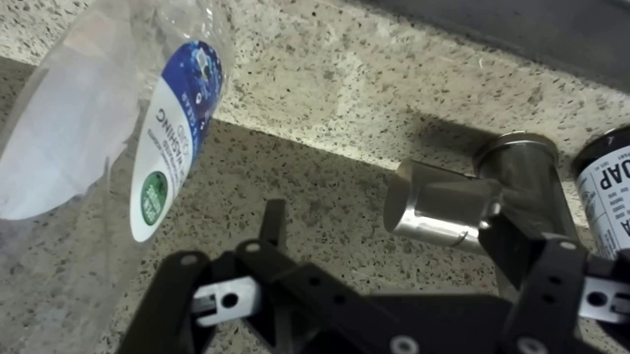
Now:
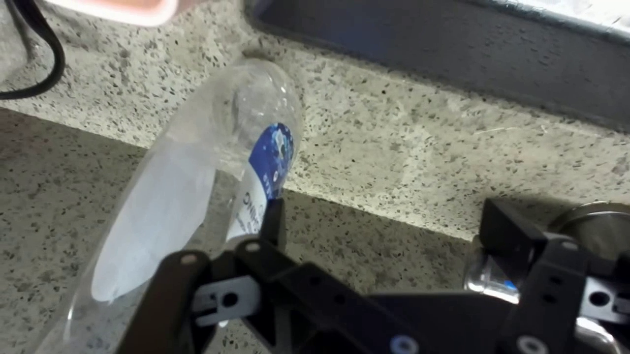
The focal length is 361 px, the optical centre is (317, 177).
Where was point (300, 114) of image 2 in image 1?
[229, 38]
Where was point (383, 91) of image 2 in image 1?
[313, 13]
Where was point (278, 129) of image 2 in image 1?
[200, 47]
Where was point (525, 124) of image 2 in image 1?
[451, 52]
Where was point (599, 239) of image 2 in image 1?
[512, 166]
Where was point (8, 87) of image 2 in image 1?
out of view
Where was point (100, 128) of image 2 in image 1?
[10, 50]
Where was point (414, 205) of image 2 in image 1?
[350, 137]
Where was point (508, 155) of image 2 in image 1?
[435, 84]
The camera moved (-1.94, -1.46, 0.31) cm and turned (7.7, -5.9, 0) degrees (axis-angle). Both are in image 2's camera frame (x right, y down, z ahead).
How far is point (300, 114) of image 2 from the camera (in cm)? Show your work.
Match in image 1: (229, 38)
Lens distortion: small
With the camera's turn undone = (229, 38) rotated by (-7.7, 5.9, 0) degrees = (270, 93)
Disparity in x = 270 - 300 = -30 px
Pixels from centre = 270 - 317 = -47 px
Depth = (focal length × move right - pixels from centre × move ahead) / disparity = (361 × (-1.94) - (-47) × 0.31) / (-30) = (-700.34 - (-14.57)) / (-30) = -685.77 / (-30) = 22.9 cm
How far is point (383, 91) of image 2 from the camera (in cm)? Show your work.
Match in image 1: (313, 13)
Lens distortion: small
With the camera's turn undone = (313, 13) rotated by (-7.7, 5.9, 0) degrees = (350, 68)
Disparity in x = 350 - 383 = -33 px
Pixels from centre = 350 - 317 = 33 px
Depth = (focal length × move right - pixels from centre × move ahead) / disparity = (361 × (-1.94) - 33 × 0.31) / (-33) = (-700.34 - 10.23) / (-33) = -710.57 / (-33) = 21.5 cm
